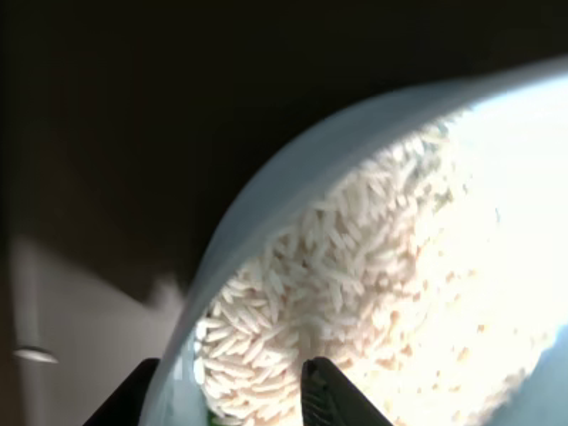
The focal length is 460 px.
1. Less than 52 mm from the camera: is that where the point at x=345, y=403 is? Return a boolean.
False
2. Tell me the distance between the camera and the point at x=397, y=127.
Roughly 96 mm.
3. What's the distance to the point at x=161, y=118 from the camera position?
93 mm, roughly.
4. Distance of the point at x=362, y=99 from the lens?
Roughly 100 mm from the viewpoint.
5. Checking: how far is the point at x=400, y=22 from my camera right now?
Roughly 96 mm.
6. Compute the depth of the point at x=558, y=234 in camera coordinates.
About 114 mm from the camera.
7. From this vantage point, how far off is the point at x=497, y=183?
About 106 mm from the camera.
